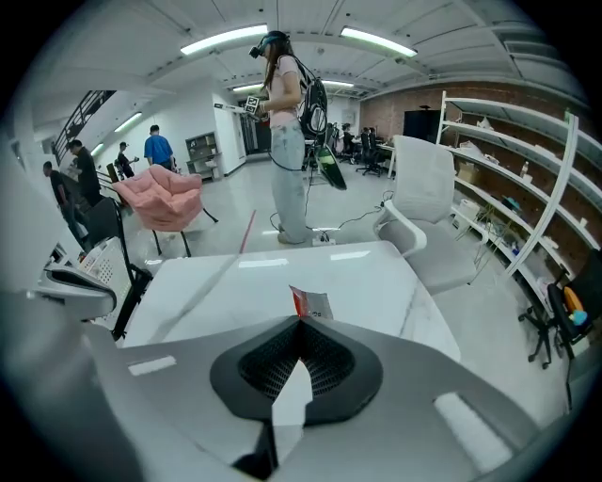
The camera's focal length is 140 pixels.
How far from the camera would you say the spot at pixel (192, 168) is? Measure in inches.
119.4 inches

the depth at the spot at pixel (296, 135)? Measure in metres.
0.757 metres

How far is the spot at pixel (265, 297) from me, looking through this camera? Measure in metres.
0.385 metres

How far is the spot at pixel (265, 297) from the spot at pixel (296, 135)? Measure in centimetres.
91.8 centimetres

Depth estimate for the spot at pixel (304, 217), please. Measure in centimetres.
113.3 centimetres

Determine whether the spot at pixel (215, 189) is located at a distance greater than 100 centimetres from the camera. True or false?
true

